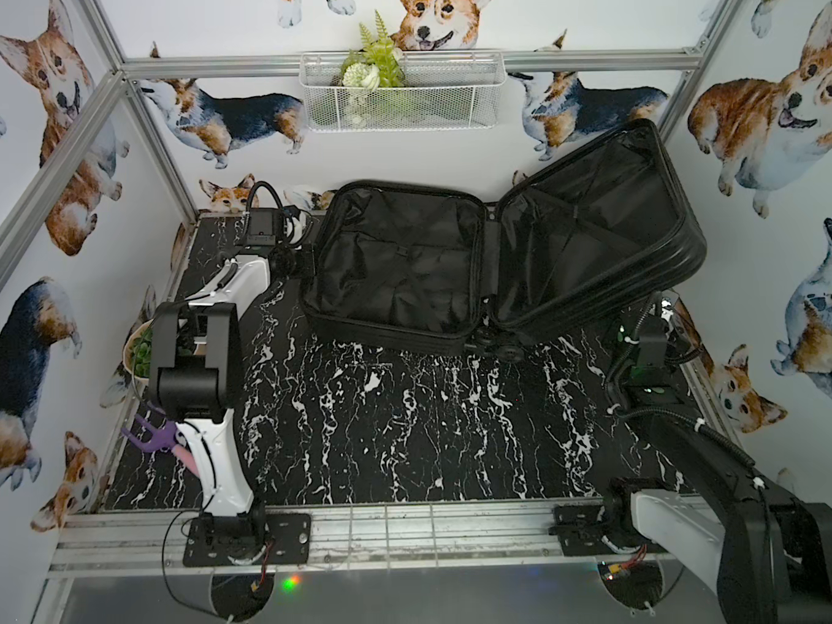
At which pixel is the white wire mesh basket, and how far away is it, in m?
(336, 100), 0.876 m
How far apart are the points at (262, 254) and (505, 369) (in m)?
0.550
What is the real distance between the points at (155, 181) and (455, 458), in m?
0.926
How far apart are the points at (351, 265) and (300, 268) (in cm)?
19.3
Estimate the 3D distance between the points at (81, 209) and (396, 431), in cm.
70.7
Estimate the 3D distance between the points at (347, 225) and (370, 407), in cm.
46.9
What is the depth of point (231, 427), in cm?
58.6
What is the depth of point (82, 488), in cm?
82.3
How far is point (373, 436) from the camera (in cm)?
86.1
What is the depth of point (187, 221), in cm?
125.3
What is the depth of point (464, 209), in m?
1.143
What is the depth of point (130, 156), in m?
0.982
